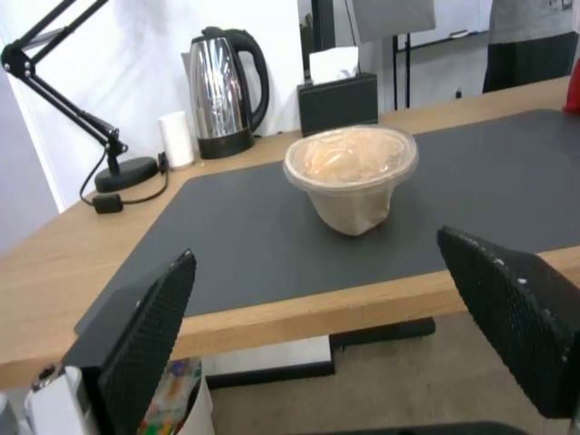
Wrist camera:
Measured from the camera, the closer of the surface at (116, 316) and the tan lidded bowl seen at (350, 164) is the surface at (116, 316).
Measured point to point, the tan lidded bowl seen at (350, 164) and the surface at (564, 64) are 108 cm apart.
The surface at (365, 131) appears at a camera distance of 42 cm.
From the viewpoint of this photo, the surface at (104, 272) is 38 cm away.
The distance from the camera to the surface at (528, 81) is 105 cm.
When the surface at (310, 165) and the surface at (309, 393) are compared by camera distance, the farther is the surface at (309, 393).
The camera's distance to the surface at (564, 64) comes out to 99 cm.
The distance of the surface at (365, 131) from the surface at (528, 81) is about 103 cm.
